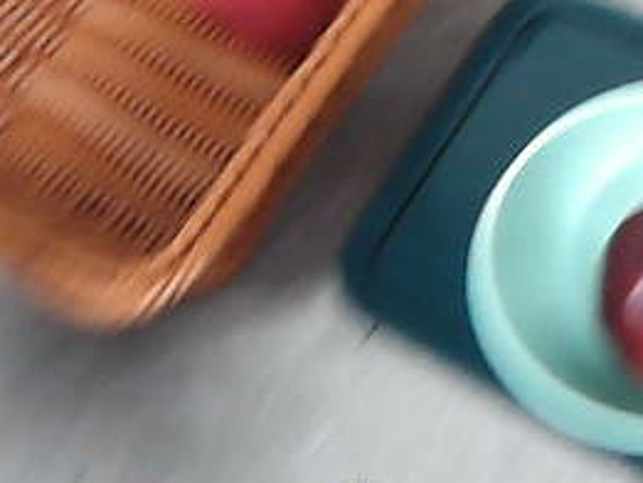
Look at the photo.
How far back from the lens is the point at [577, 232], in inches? 14.8in.
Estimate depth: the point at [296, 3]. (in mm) Somewhere near 427mm.
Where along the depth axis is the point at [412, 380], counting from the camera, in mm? Approximately 401mm.
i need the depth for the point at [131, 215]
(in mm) Depth: 465mm.
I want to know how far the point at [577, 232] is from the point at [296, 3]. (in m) roughly 0.139m
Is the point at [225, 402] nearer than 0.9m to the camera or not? yes
